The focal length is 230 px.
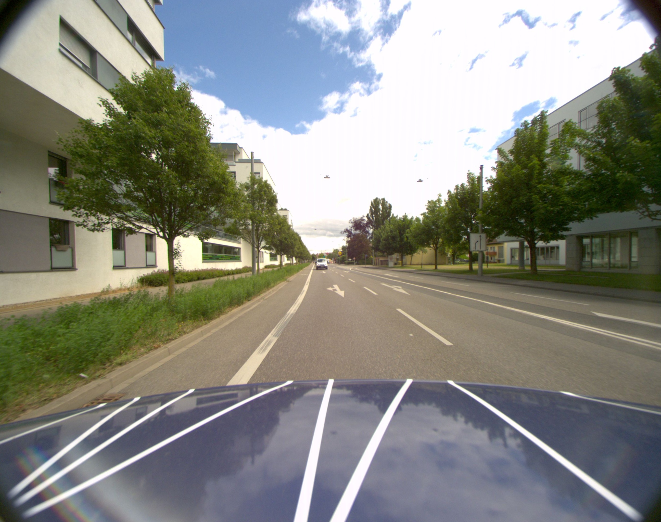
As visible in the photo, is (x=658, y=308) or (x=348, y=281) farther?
(x=348, y=281)

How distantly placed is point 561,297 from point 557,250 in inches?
1306

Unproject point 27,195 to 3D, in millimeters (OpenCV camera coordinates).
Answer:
(-11885, -2636, 9059)

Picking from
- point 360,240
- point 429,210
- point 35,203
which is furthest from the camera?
point 360,240

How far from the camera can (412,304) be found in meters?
8.46

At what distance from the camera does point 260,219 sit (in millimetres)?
15779

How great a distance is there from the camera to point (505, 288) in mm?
14338

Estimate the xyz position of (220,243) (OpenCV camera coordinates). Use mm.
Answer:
(-12993, -2325, 27188)

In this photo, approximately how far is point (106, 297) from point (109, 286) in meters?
2.19

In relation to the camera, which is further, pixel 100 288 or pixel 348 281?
pixel 348 281

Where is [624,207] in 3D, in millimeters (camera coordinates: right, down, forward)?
(13957, -2658, 11057)

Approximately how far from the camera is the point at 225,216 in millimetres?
7398

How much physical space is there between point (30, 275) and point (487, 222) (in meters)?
27.1

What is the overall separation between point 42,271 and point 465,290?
19.7 m

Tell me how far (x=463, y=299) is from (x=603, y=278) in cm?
1401

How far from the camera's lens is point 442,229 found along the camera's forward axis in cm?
2670

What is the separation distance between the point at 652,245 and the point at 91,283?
1360 inches

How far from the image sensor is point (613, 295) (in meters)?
10.5

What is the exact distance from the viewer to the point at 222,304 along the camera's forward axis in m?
6.79

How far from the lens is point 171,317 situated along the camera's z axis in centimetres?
598

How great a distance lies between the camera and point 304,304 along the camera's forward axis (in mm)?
9031

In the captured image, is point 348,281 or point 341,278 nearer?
point 348,281

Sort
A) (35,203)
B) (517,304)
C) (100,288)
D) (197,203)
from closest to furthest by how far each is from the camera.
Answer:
(197,203), (517,304), (35,203), (100,288)
